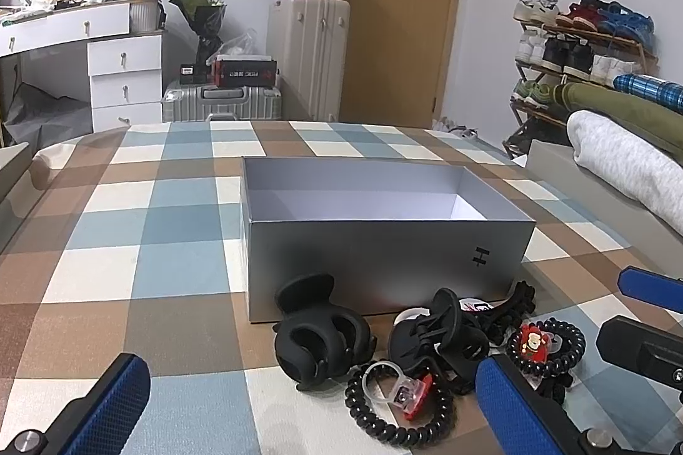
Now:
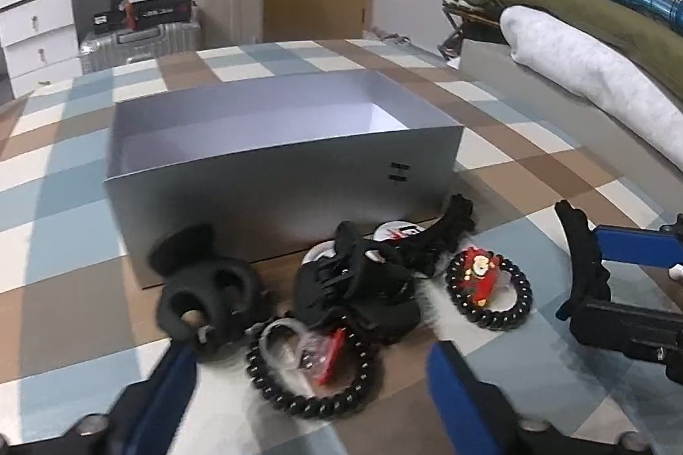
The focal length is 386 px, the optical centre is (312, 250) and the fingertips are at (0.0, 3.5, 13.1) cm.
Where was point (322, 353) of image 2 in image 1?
[414, 391]
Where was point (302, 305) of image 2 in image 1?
[396, 355]
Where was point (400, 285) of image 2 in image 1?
[477, 346]
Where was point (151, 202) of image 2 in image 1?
[277, 249]
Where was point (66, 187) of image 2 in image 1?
[170, 222]
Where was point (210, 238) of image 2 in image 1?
[330, 288]
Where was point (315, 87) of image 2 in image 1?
[408, 174]
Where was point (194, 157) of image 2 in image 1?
[311, 217]
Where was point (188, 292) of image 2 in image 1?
[310, 328]
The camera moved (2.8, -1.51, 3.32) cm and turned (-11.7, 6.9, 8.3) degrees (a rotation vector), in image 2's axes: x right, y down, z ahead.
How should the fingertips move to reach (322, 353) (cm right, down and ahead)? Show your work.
Match in image 1: (414, 391)
Lens distortion: too large to triangulate
Depth by eye ≈ 13.8 cm
Right of the camera = (x − centre x) × depth ÷ focal length = (322 − 312) × 13.8 ÷ 386 = 0.4 cm
Down from the camera = (y − centre y) × depth ÷ focal length = (353 − 250) × 13.8 ÷ 386 = 3.7 cm
Offset = (right, down, depth) − fingertips = (0.4, 3.7, 13.8) − (0.0, 3.5, 13.1) = (0.4, 0.2, 0.7) cm
Between the fingers? maybe
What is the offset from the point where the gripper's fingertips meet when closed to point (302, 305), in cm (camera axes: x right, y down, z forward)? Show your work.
Match in image 1: (396, 355)
Lens distortion: too large to triangulate
Depth by eye ≈ 16.0 cm
Right of the camera = (x − centre x) × depth ÷ focal length = (302 − 312) × 16.0 ÷ 386 = -0.4 cm
Down from the camera = (y − centre y) × depth ÷ focal length = (305 − 250) × 16.0 ÷ 386 = 2.3 cm
Offset = (right, down, depth) − fingertips = (-0.4, 2.3, 16.0) − (0.0, 3.5, 13.1) = (-0.4, -1.2, 2.9) cm
Between the fingers? no
